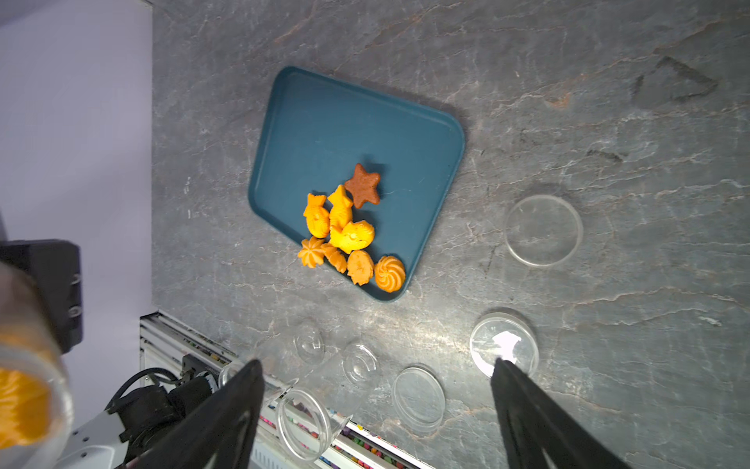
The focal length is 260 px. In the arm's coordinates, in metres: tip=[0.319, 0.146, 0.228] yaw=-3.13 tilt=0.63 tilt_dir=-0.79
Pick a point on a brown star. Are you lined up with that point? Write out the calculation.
Brown star: pixel (360, 186)
Where the gripper would land if it went straight down: (469, 273)
Error right in the image ≈ -0.127 m
Error up in the image ≈ 0.092 m
Image right, in the arm's axes = (cos(yaw), sin(yaw)) = (cos(-3.13), sin(-3.13)) = (-1.000, -0.012)
Image up, in the arm's axes = (-sin(yaw), cos(yaw)) = (0.012, -1.000)
Move = error right × image right + error up × image up = -0.127 × (-1.000, -0.012) + 0.092 × (0.012, -1.000) = (0.128, -0.090) m
Target = tip + move = (0.319, 0.146) + (0.128, -0.090) = (0.447, 0.056) m
Distance to move = √(0.128² + (-0.090)²) = 0.156 m
Lined up (within 0.02 m)? 0.156 ≥ 0.02, so no
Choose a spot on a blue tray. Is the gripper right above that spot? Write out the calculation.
Blue tray: pixel (334, 124)
Where the gripper would land if it went straight down: (469, 273)
Error right in the image ≈ -0.179 m
Error up in the image ≈ 0.178 m
Image right, in the arm's axes = (cos(yaw), sin(yaw)) = (cos(-3.13), sin(-3.13)) = (-1.000, -0.012)
Image up, in the arm's axes = (-sin(yaw), cos(yaw)) = (0.012, -1.000)
Move = error right × image right + error up × image up = -0.179 × (-1.000, -0.012) + 0.178 × (0.012, -1.000) = (0.181, -0.176) m
Target = tip + move = (0.319, 0.146) + (0.181, -0.176) = (0.500, -0.030) m
Distance to move = √(0.181² + (-0.176)²) = 0.252 m
Lined up (within 0.02 m)? 0.252 ≥ 0.02, so no
